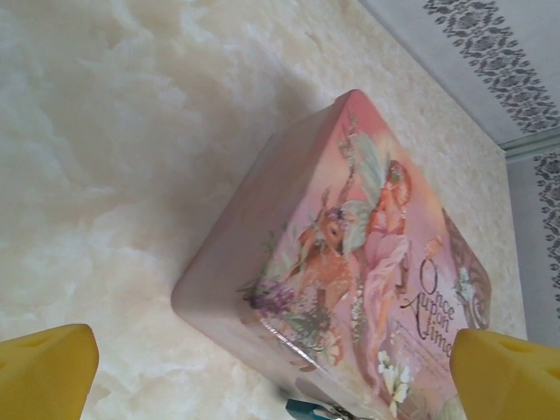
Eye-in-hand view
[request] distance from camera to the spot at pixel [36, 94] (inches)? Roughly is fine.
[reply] approx. 7 inches
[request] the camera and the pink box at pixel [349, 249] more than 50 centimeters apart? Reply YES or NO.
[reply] NO
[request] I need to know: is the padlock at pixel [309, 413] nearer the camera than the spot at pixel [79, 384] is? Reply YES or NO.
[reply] NO
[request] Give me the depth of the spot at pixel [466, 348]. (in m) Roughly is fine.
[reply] approx. 0.09 meters
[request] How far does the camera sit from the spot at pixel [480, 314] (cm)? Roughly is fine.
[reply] approx. 31 centimeters
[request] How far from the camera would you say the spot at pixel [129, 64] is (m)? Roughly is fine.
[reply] approx. 0.23 meters
